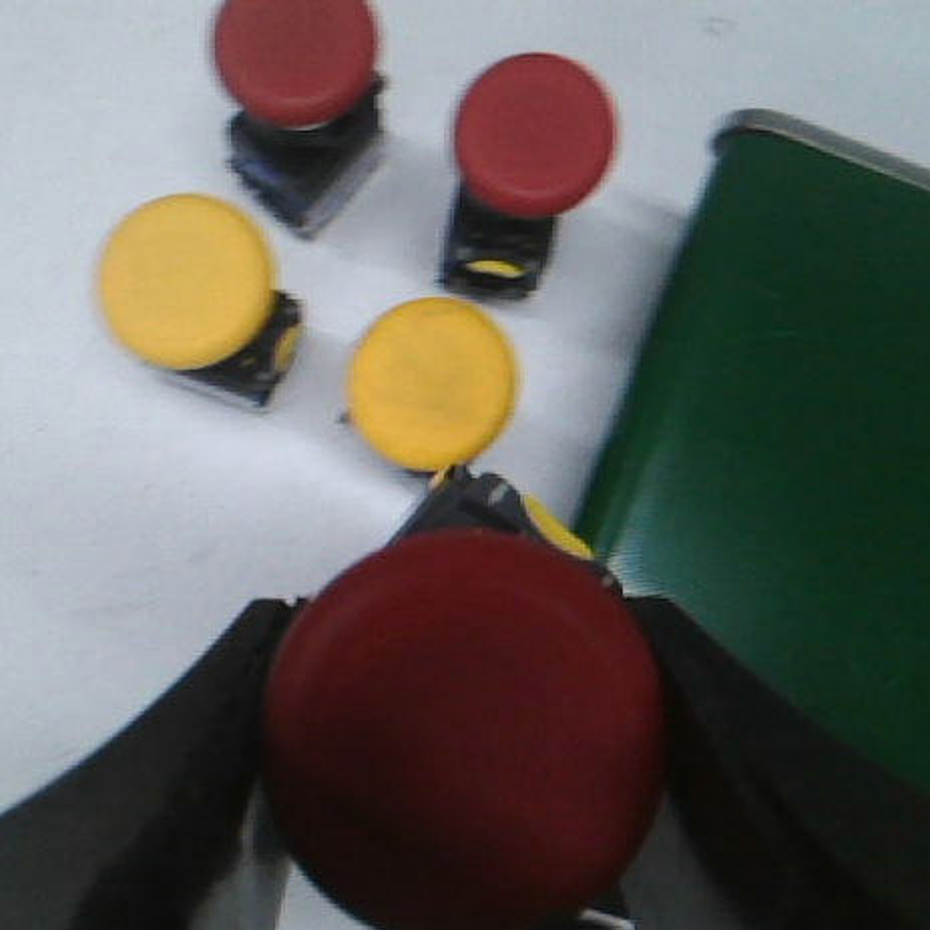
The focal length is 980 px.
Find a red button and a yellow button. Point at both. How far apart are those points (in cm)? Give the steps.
Red button: at (537, 115), depth ≈ 22.2 cm
Yellow button: at (183, 280), depth ≈ 21.1 cm
Difference in the image plane ≈ 8.6 cm
Depth difference = 22.2 − 21.1 = 1.1 cm
Total distance = √(difference in the image plane² + depth difference²) = √(8.6² + 1.1²) = 8.7 cm
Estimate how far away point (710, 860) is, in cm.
8.7
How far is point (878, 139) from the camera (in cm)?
30.7
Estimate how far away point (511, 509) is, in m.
0.162
